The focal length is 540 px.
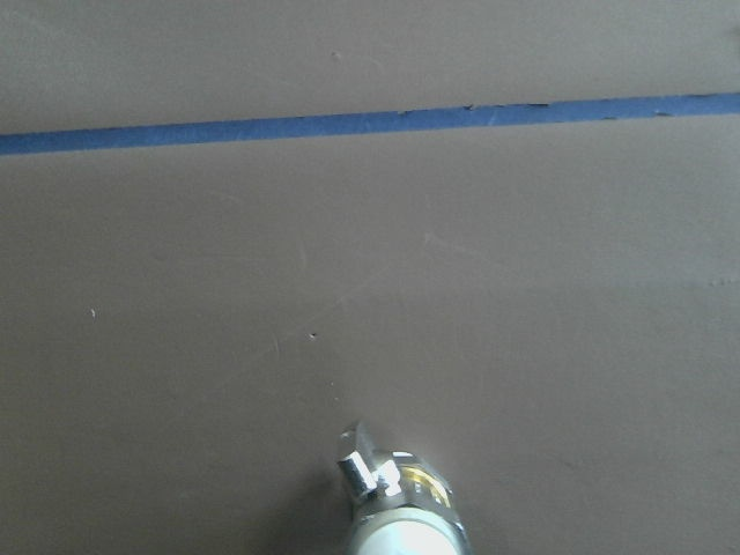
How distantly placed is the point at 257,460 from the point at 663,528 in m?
0.183

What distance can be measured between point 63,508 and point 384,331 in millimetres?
166

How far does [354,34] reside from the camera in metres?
0.255

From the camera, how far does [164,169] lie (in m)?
0.252

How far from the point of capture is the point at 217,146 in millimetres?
253

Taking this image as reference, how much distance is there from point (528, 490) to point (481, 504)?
2.2 centimetres

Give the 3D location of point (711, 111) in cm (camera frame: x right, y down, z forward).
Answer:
(15.9, -7.9, 24.9)

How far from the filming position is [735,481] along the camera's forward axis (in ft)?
0.781

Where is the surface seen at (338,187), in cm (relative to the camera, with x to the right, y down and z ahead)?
(-1.5, -4.3, 25.1)

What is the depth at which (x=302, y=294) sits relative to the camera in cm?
24.7

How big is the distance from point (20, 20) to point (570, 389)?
0.314 meters

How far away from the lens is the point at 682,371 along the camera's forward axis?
0.794 ft

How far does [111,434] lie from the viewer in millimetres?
245

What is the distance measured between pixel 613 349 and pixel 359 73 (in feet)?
0.569

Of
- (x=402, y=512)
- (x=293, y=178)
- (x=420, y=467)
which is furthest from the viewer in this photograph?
(x=293, y=178)

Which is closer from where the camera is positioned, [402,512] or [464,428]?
[402,512]

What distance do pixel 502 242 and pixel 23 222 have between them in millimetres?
224

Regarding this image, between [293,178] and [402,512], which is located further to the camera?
[293,178]

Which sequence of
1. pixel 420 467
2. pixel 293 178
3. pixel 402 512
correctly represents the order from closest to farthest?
pixel 402 512 → pixel 420 467 → pixel 293 178

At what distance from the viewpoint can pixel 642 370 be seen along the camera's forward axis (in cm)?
24.2

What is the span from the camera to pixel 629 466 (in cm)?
23.9

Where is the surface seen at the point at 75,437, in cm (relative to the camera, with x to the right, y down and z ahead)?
(-13.4, 7.2, 24.5)

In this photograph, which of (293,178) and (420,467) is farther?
(293,178)
